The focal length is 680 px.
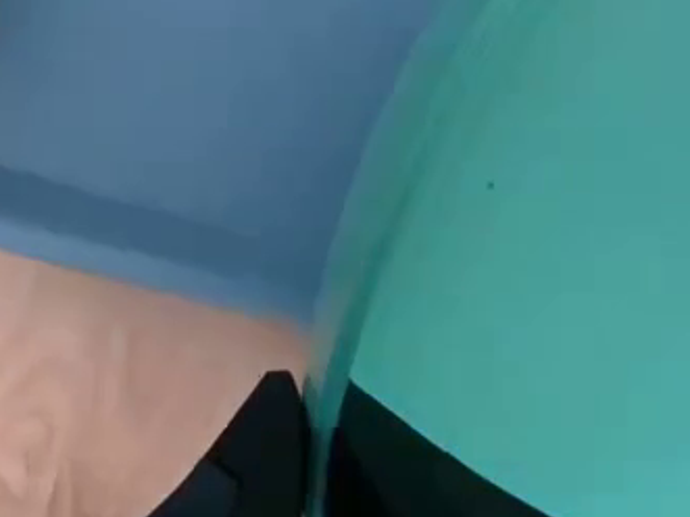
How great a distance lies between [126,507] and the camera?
24.1 centimetres

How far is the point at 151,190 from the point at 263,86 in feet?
0.17

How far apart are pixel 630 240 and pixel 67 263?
0.536 feet

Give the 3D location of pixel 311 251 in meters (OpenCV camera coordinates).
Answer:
(-0.012, -0.002, 0.230)

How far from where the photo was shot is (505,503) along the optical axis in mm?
67

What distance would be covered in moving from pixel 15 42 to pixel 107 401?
0.412 ft

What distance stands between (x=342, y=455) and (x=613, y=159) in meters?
0.07

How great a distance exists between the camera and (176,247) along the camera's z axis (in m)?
0.22

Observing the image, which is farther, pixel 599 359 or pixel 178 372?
pixel 178 372

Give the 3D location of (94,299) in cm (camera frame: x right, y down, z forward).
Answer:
(-8.6, 1.4, 22.2)

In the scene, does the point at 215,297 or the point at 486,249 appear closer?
the point at 486,249

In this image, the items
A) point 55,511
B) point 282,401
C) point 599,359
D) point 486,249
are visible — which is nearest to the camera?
point 282,401

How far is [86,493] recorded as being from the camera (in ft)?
0.78

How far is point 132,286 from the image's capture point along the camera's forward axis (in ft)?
0.73

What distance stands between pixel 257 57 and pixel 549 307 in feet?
0.44

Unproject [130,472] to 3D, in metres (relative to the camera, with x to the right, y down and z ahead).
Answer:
(-0.080, 0.079, 0.239)

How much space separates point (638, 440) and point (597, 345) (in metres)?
0.03

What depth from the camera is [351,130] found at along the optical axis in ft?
0.74

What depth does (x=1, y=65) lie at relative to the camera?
0.20m

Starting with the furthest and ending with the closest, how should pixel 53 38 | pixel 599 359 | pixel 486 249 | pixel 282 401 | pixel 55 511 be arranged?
1. pixel 55 511
2. pixel 53 38
3. pixel 599 359
4. pixel 486 249
5. pixel 282 401

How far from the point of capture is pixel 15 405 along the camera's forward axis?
0.742 feet

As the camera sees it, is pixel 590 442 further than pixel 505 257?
Yes

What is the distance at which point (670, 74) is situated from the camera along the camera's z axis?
12.0 cm
